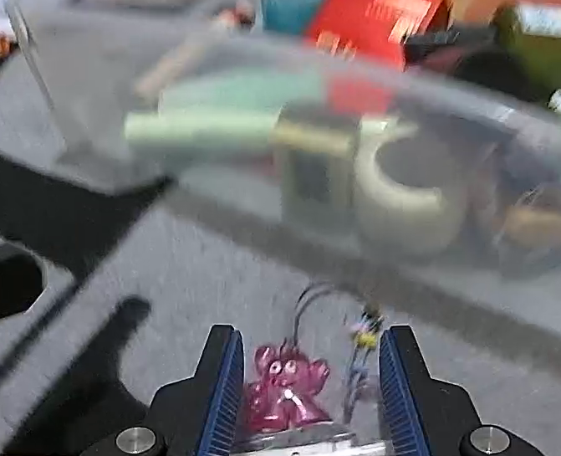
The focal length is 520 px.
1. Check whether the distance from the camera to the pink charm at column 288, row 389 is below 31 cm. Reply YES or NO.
YES
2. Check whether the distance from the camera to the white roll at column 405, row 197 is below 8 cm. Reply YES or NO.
NO
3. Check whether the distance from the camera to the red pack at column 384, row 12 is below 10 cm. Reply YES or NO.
NO
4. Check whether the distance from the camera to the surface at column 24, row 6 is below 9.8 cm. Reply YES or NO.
NO
